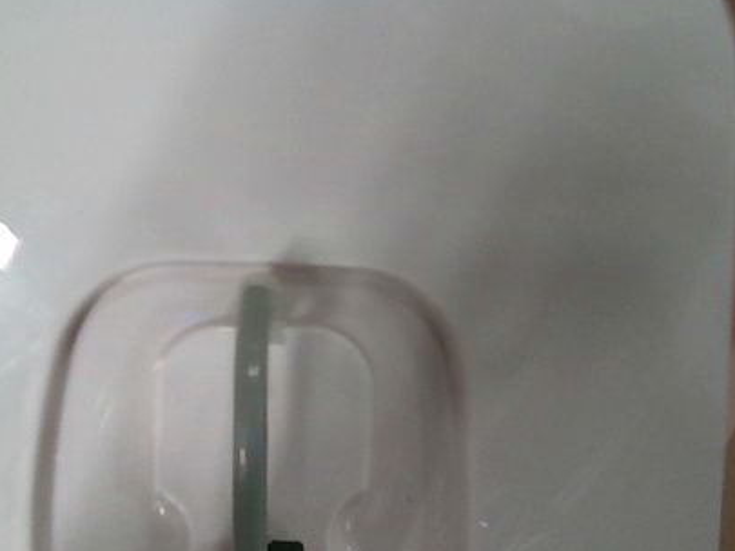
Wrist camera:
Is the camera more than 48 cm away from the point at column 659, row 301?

No.

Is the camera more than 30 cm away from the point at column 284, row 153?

No.

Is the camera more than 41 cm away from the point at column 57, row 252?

No.

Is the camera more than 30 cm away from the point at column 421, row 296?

No.

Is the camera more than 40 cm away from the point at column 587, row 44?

No.

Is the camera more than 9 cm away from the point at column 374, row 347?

Yes.

